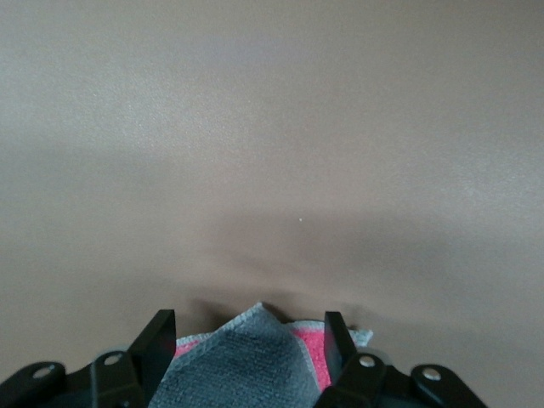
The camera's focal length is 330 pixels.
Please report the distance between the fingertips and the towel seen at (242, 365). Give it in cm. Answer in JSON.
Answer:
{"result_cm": 1.9}
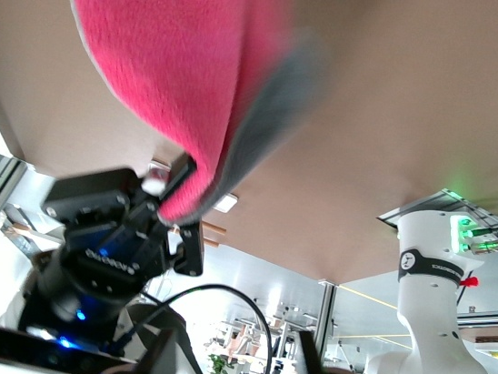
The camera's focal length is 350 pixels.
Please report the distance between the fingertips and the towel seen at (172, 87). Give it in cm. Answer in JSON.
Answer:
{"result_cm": 14.2}
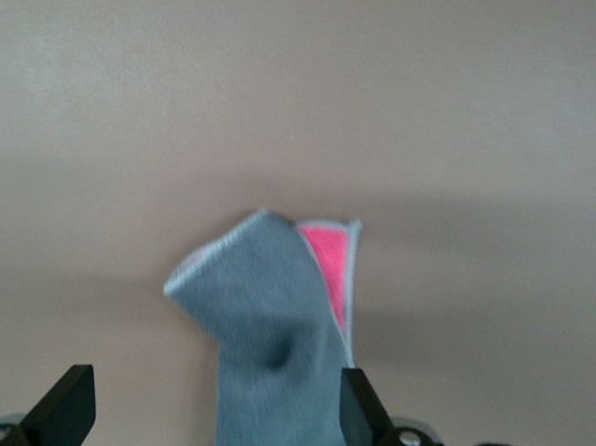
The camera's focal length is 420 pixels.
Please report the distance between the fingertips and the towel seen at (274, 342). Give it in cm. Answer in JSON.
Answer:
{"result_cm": 10.2}
